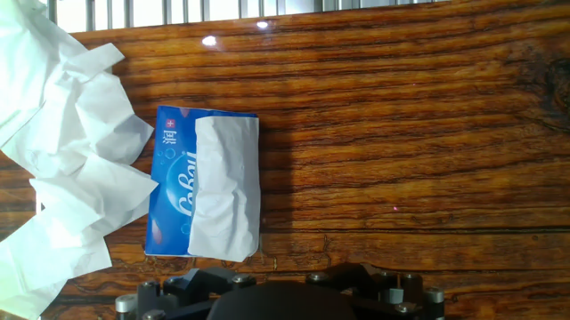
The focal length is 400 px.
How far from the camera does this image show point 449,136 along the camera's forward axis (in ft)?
1.41

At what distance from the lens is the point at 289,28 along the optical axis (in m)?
0.43

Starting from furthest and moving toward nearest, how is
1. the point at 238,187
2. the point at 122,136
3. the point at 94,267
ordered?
the point at 94,267 > the point at 122,136 > the point at 238,187

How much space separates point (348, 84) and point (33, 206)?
355 millimetres

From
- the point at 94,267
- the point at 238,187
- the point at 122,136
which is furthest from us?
the point at 94,267

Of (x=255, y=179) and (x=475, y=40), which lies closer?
(x=255, y=179)

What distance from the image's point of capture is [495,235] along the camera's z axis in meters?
0.43

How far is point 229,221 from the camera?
0.37 m

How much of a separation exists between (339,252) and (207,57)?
9.81 inches

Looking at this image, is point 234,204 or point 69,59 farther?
point 69,59

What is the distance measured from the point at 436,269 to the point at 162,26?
387mm

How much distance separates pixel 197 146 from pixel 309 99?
0.437 feet

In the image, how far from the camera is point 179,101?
0.42 m

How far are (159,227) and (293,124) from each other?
0.17m

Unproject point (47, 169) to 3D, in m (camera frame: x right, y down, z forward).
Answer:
(-0.247, 0.013, 0.415)

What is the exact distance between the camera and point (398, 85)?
428 mm

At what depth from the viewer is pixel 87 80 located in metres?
0.40

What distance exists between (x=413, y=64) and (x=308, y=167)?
15.6cm

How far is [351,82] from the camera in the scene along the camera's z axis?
428 millimetres

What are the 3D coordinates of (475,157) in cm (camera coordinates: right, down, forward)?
(19.9, 0.1, 42.9)

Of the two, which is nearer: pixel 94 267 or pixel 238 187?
pixel 238 187

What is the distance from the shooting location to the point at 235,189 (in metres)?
0.36

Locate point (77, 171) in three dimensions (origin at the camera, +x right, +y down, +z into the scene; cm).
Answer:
(-21.6, 1.5, 41.4)
